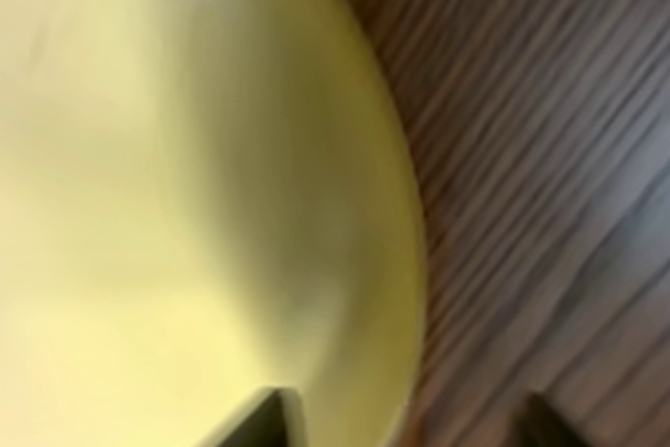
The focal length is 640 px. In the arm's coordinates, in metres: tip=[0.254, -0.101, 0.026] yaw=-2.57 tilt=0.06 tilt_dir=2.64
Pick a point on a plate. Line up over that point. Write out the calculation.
Plate: pixel (73, 134)
Spot straight below the gripper: (397, 289)
Error right in the image ~ -0.056 m
Error up in the image ~ 0.033 m
Image right, in the arm's axes = (cos(yaw), sin(yaw)) = (cos(-2.57), sin(-2.57)) = (-0.841, -0.541)
Image up, in the arm's axes = (-sin(yaw), cos(yaw)) = (0.541, -0.841)
Move = error right * image right + error up * image up = -0.056 * (-0.841, -0.541) + 0.033 * (0.541, -0.841) = (0.065, 0.003) m
Target = tip + move = (0.254, -0.101) + (0.065, 0.003) = (0.319, -0.098) m
Length of the move = sqrt(0.065**2 + 0.003**2) = 0.065 m
Already lined up (within 0.02 m)? 0.065 >= 0.02, so no
